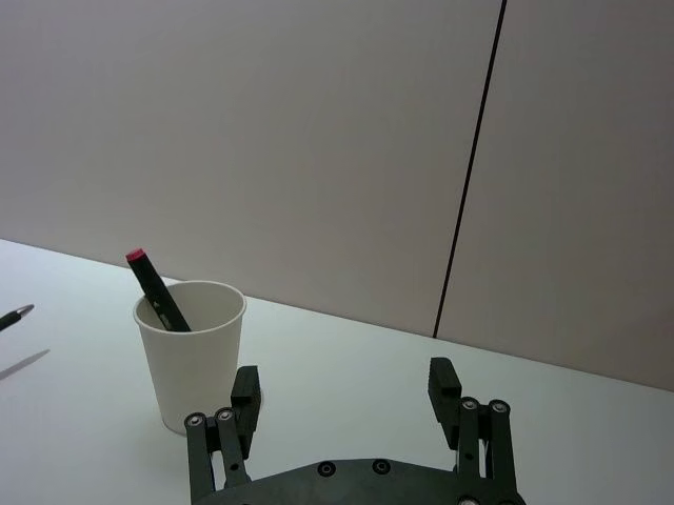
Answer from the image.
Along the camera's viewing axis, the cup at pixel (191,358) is 309 mm out.
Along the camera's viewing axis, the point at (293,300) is 569 mm out.
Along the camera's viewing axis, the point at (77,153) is 581 mm out.
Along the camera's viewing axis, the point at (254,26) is 454 mm out.
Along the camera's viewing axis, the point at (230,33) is 464 mm out.
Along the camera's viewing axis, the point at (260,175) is 516 mm out.
